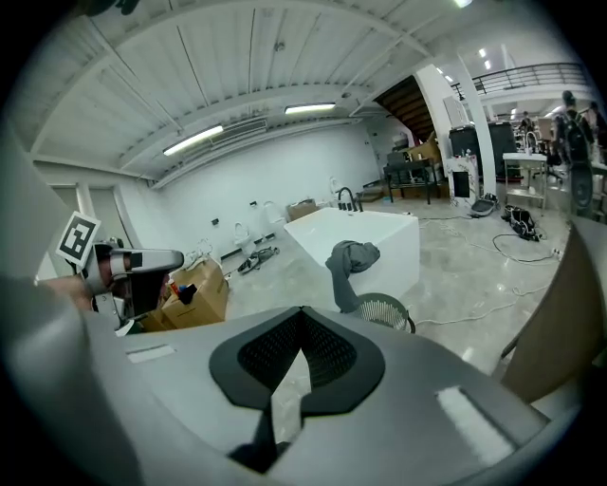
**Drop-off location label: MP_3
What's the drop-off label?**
MP_3

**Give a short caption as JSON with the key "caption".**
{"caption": "Wide-angle view of a large white-walled room with a bathtub, seen from above a gripper"}

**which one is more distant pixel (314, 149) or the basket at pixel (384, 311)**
Pixel (314, 149) lies farther out.

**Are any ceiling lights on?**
Yes, they're lit.

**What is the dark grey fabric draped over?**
It is draped over the edge of the white tub.

